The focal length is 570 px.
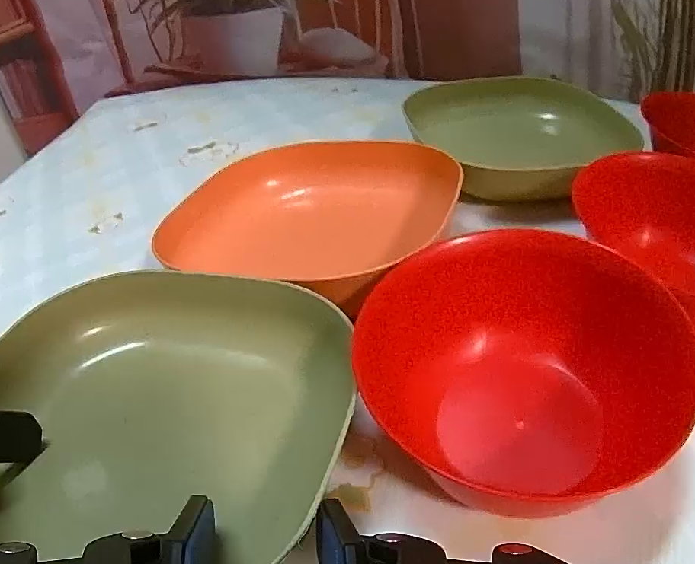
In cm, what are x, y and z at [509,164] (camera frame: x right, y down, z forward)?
(10.5, -7.8, 35.5)

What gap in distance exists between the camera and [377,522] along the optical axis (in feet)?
0.596

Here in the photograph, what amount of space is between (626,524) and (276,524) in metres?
0.121

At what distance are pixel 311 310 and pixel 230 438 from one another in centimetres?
5.0

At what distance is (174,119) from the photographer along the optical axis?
51.3cm

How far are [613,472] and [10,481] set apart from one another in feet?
0.658

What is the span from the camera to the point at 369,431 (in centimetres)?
20.8

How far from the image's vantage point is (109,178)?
43.1cm

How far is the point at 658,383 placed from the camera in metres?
0.172

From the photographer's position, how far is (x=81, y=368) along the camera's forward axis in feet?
0.645

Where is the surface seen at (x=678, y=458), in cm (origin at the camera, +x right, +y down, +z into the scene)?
(12.8, 6.0, 18.3)

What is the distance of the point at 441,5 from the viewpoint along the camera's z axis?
1.782 ft

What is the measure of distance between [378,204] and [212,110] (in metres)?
0.268

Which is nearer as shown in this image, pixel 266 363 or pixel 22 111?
pixel 266 363

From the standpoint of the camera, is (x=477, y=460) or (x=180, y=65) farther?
(x=180, y=65)

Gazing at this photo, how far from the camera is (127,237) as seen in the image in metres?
0.352

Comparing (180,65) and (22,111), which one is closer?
(180,65)

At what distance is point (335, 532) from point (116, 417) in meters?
0.107

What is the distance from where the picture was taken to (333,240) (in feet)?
1.001

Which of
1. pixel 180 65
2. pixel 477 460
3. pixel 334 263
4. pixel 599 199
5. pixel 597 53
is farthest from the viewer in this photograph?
pixel 180 65

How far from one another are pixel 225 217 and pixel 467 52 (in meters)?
0.385

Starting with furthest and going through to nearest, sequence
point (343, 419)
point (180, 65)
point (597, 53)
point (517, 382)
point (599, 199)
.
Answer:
1. point (180, 65)
2. point (597, 53)
3. point (599, 199)
4. point (517, 382)
5. point (343, 419)

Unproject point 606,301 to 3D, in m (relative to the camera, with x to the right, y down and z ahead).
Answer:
(0.099, 0.004, 0.201)
